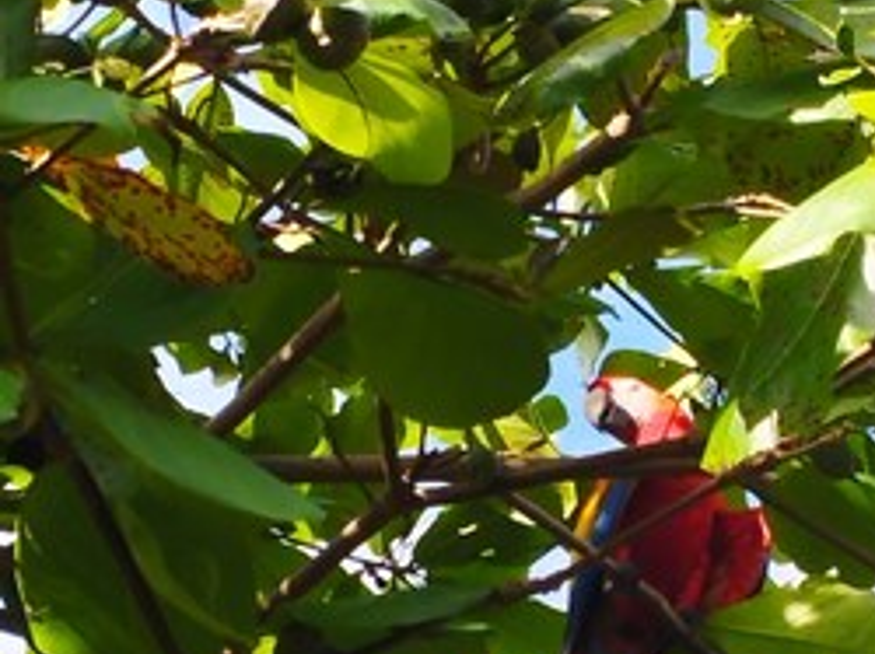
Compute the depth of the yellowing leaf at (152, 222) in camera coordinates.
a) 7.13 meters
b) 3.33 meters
b)
